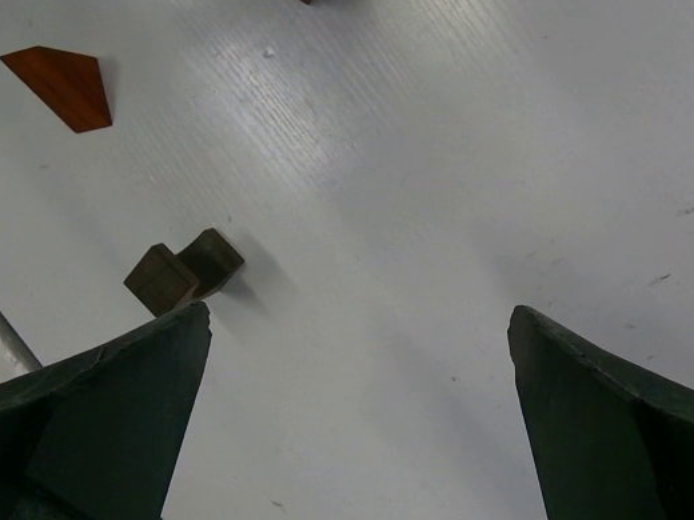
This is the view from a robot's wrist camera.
[request] Guess how far the dark brown block located at (64, 79) is from the lens. Answer in a sentence.
[reply] It's about 11.7 inches away.
[request] Which way is the dark brown block located at (64, 79), left or right of the gripper jaws? Tell me briefly.
[reply] From what I can see, left.
